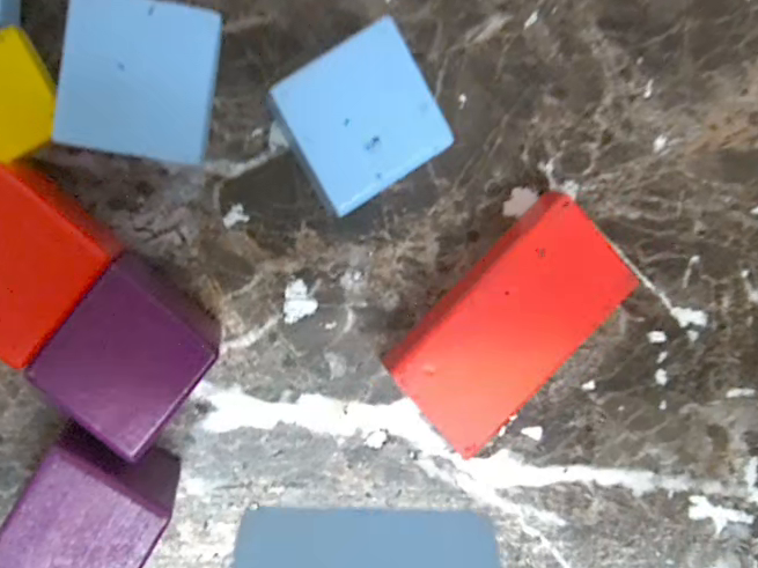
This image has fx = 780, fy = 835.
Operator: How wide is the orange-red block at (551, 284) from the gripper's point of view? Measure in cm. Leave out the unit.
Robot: 3.2
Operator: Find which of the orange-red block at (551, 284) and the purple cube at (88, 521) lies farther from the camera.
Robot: orange-red block
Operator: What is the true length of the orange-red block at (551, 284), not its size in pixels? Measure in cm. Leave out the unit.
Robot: 5.9
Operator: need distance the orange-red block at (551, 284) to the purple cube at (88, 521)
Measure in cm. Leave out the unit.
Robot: 11.6
